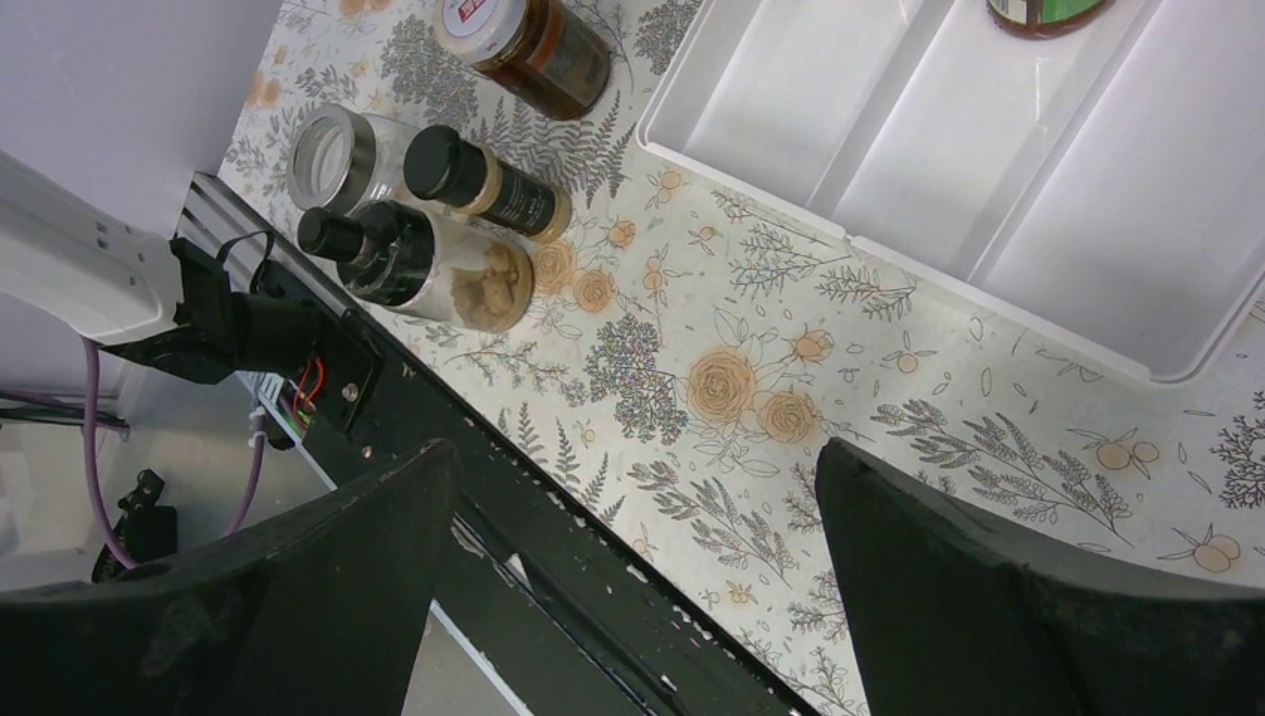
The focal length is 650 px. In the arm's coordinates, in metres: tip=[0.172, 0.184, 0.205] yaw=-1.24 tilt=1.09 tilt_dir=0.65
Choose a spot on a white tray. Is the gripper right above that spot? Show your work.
White tray: pixel (1039, 167)
Spot straight below the gripper: (848, 445)
Offset right in the image: about 0.090 m
Offset up in the image: about 0.113 m
Image right, in the arm's axes = (cos(yaw), sin(yaw)) = (cos(-1.24), sin(-1.24)) = (0.325, -0.946)
Image up, in the arm's axes = (-sin(yaw), cos(yaw)) = (0.946, 0.325)
Move = offset right * image right + offset up * image up = 0.090 * (0.325, -0.946) + 0.113 * (0.946, 0.325) = (0.136, -0.048) m
Goal = tip + move = (0.172, 0.184) + (0.136, -0.048) = (0.308, 0.136) m
Length of the move = sqrt(0.136^2 + (-0.048)^2) = 0.144 m
Lined up (within 0.02 m)? 0.144 >= 0.02, so no
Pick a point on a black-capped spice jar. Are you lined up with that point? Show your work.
Black-capped spice jar: pixel (458, 178)
Spot straight below the gripper: (848, 445)
Offset right in the image: about -0.169 m
Offset up in the image: about 0.141 m
Image right, in the arm's axes = (cos(yaw), sin(yaw)) = (cos(-1.24), sin(-1.24)) = (0.325, -0.946)
Image up, in the arm's axes = (-sin(yaw), cos(yaw)) = (0.946, 0.325)
Move = offset right * image right + offset up * image up = -0.169 * (0.325, -0.946) + 0.141 * (0.946, 0.325) = (0.078, 0.206) m
Goal = tip + move = (0.172, 0.184) + (0.078, 0.206) = (0.250, 0.390) m
Length of the move = sqrt(0.078^2 + 0.206^2) = 0.220 m
Lined up (within 0.02 m)? 0.220 >= 0.02, so no
